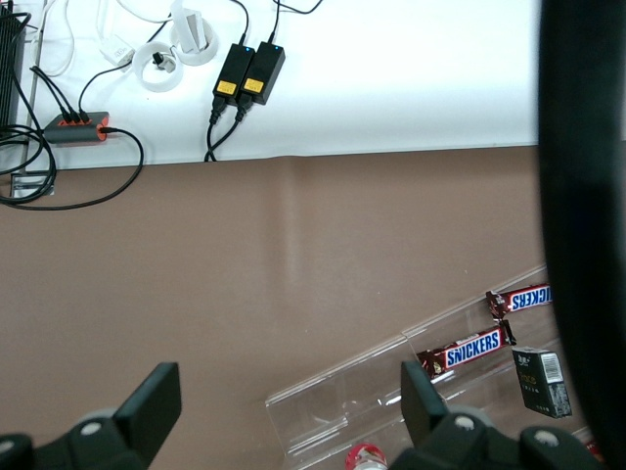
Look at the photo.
Question: How far back is the surface at <434, 144> relative to the surface at <128, 295>, as seen by the camera? Answer in a sentence.
Answer: The front-to-back separation from the surface at <128, 295> back to the surface at <434, 144> is 93 mm.

Question: Check whether the distance from the camera to the surface at <500, 154> is below 310 mm. (yes/no)
Answer: No.

Question: In the actual world, the surface at <412, 340> is how far from the surface at <128, 295>? Answer in a sentence.
Answer: A string stretched from the surface at <412, 340> to the surface at <128, 295> would measure 429 mm.

Question: Which is farther from the spot the photo was taken from, the surface at <263, 71> or the surface at <490, 362>? Answer in a sentence.
Answer: Between the surface at <490, 362> and the surface at <263, 71>, the one that lies farther from the camera is the surface at <263, 71>.

Question: Tell me how far it is between the surface at <434, 144> and the surface at <263, 71>. Answer in a sentence.
Answer: The direct distance between the surface at <434, 144> and the surface at <263, 71> works out to 319 mm.

Question: Tell me how far into the scene the surface at <363, 340> sits, measured from the camera. Answer in a sentence.
Answer: Looking through the camera, the surface at <363, 340> is about 568 mm away.

